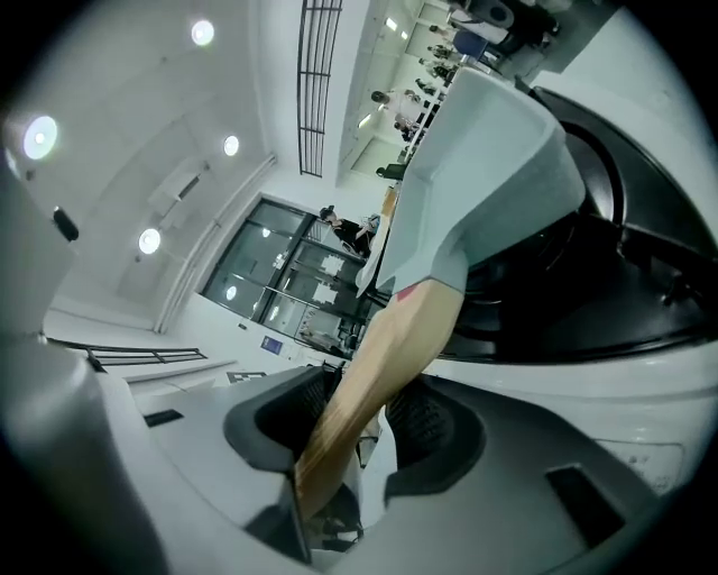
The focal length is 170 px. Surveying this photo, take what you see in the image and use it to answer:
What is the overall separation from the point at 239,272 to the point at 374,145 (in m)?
7.61

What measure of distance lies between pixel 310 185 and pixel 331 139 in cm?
174.1

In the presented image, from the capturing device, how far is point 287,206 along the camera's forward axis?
515.5 centimetres

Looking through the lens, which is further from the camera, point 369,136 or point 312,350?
point 369,136

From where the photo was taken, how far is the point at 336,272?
4762mm

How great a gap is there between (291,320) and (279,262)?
1.68 metres

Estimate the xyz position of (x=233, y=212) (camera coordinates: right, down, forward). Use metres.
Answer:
(-3.896, -2.295, 4.463)

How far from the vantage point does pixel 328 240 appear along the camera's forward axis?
5.04 metres

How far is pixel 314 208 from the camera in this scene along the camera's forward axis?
4934 millimetres

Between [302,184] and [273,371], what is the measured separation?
18.550 ft

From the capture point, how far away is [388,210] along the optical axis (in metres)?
1.69

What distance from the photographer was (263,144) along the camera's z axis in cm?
432.3

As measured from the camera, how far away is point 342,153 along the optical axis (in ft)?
14.35

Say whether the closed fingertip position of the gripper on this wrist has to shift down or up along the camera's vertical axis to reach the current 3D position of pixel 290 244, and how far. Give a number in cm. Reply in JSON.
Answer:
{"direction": "up", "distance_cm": 126.3}

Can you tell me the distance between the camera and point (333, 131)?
11.692 feet

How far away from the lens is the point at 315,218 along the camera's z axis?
5.22 meters

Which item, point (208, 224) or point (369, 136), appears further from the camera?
point (369, 136)

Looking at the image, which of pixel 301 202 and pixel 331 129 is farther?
pixel 301 202

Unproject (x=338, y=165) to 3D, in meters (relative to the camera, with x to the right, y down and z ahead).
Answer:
(-0.568, -3.680, 4.588)

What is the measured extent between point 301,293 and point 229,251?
9.128 ft

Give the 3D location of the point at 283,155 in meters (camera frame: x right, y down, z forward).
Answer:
(-2.522, -4.452, 4.732)

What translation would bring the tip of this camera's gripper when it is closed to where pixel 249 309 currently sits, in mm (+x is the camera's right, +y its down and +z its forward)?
(-2884, 605, 4017)

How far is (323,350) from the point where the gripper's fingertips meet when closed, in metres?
4.23

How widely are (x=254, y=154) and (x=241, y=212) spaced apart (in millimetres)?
2065

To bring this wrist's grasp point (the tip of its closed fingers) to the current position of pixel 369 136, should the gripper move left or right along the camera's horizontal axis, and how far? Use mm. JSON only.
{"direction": "right", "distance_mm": 587}
